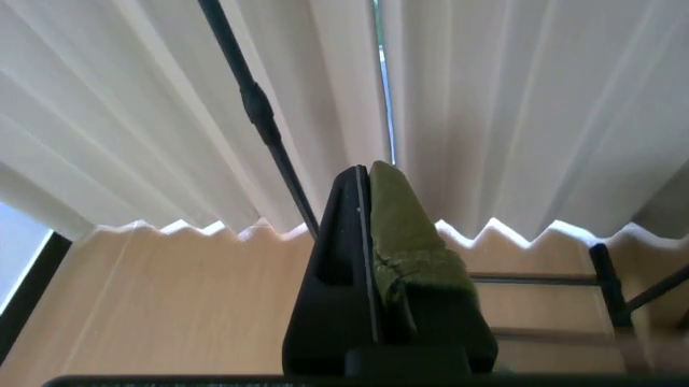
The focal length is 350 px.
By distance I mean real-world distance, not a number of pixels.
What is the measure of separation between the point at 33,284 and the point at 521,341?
1.728 metres

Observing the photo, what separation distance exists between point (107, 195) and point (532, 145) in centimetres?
131.7

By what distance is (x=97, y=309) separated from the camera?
127.7cm

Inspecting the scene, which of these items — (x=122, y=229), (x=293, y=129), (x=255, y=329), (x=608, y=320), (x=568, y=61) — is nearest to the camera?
(x=568, y=61)

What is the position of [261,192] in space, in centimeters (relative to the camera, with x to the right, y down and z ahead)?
(-23.5, 0.6, 105.8)

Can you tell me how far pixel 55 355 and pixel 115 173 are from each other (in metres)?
0.691

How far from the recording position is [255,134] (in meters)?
0.855

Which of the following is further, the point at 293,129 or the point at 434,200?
the point at 434,200

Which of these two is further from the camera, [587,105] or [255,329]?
[255,329]

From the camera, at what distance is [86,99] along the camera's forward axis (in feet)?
2.687

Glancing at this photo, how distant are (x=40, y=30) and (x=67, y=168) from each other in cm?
56.4

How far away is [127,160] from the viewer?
101.8 centimetres

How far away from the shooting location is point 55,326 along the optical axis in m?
1.272

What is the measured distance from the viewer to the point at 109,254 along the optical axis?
55.12 inches

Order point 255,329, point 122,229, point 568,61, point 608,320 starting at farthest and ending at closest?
point 122,229 → point 255,329 → point 608,320 → point 568,61

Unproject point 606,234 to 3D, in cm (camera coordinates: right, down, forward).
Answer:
(77.9, 13.0, 102.1)

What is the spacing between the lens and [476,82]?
648mm

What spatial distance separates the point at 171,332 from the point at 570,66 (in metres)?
1.310

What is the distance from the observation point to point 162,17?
0.597m

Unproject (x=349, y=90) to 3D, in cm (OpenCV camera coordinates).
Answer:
(1.9, -20.2, 71.2)

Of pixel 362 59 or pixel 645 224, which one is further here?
pixel 645 224

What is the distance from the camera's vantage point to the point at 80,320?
1.264 m

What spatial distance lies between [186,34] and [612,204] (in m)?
1.073
